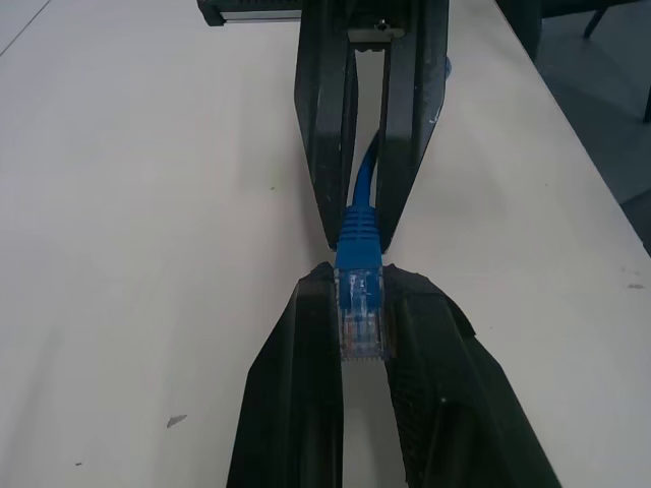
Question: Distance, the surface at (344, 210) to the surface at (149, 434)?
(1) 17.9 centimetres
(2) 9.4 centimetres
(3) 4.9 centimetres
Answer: 2

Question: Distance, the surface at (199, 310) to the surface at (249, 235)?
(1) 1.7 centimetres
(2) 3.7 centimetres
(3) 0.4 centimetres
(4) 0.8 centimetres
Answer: 2

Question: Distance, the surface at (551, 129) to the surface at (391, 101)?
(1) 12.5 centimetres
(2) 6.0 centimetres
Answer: 1

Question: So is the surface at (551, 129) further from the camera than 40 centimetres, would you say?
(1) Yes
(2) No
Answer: 2

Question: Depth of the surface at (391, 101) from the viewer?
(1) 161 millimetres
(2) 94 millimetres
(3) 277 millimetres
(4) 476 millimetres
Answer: 2

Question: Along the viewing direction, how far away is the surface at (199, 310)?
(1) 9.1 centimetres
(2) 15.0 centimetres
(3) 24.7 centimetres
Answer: 2

